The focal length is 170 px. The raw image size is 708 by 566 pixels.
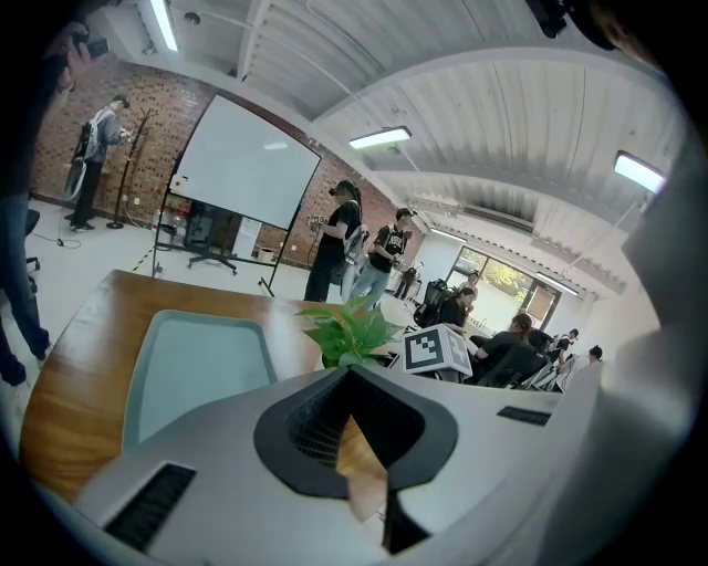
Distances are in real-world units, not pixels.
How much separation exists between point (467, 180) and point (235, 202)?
3.72 meters

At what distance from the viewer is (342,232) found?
140.1cm

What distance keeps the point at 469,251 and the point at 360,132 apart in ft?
15.81

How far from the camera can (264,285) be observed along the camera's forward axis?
2.07 metres

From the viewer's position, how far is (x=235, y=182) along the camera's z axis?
48.38 inches

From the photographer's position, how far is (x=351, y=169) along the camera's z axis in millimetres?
3428

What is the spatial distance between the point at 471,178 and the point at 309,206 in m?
3.08

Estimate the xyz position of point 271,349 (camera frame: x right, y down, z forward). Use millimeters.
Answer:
(-194, 164, 362)

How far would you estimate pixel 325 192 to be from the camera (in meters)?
3.35

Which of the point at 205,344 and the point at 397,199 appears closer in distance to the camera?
the point at 205,344

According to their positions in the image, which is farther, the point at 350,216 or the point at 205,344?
the point at 350,216

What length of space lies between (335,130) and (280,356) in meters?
4.07

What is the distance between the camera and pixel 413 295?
233.18 inches

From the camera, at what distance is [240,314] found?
16.14 inches

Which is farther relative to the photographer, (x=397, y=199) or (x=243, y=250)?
(x=397, y=199)

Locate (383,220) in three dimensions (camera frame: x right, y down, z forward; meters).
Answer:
(0.899, -1.792, 4.683)

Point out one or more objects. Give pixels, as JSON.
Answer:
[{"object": "flower", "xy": [349, 332]}, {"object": "tray", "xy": [187, 365]}]

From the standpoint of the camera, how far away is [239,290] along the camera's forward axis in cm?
178.6
